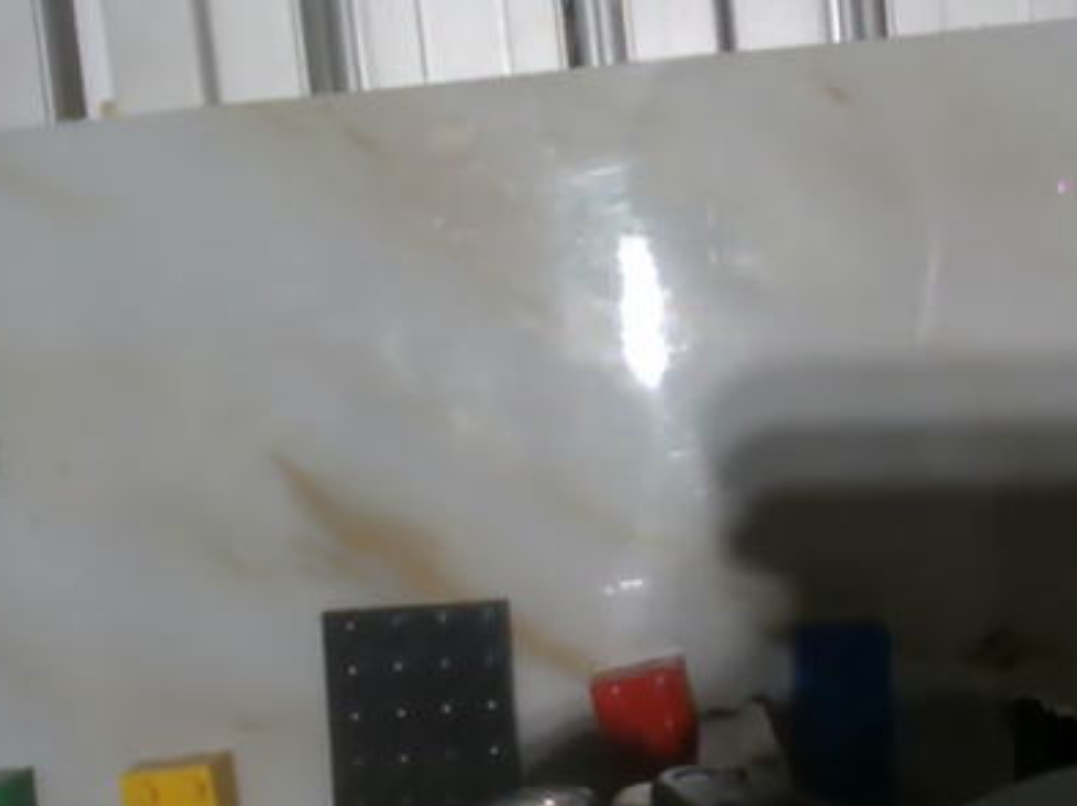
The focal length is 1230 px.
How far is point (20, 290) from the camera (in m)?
0.22
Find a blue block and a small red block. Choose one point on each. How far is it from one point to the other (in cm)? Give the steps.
Blue block: at (843, 717), depth ≈ 21.4 cm
Small red block: at (643, 709), depth ≈ 21.4 cm
Gap in the image plane ≈ 3.4 cm
Depth gap = 21.4 − 21.4 = 0.0 cm
Total distance = √(gap in the image plane² + depth gap²) = √(3.4² + 0.0²) = 3.4 cm
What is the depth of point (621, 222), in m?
0.22
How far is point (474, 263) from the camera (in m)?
0.22
